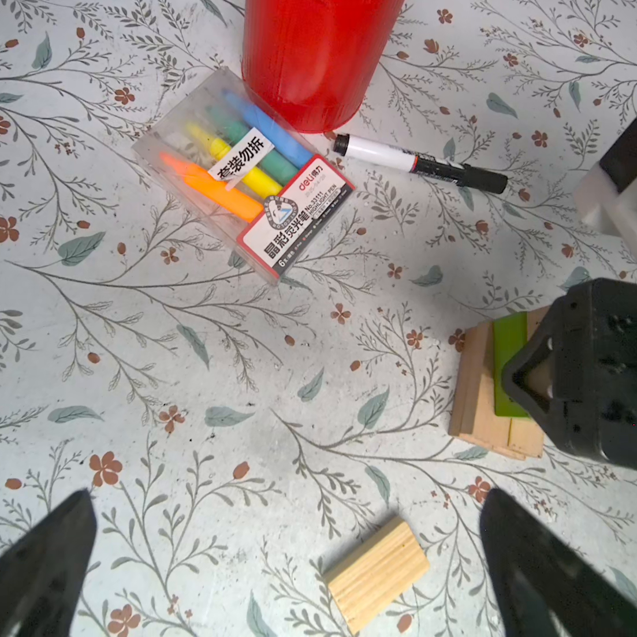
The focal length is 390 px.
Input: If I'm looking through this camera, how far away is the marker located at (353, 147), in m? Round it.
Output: 0.31 meters.
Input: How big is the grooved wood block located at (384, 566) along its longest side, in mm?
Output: Best guess, 59 millimeters.
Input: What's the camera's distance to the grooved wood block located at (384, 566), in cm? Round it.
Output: It's 24 centimeters away.
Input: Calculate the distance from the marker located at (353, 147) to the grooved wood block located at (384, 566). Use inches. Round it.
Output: It's about 11 inches.
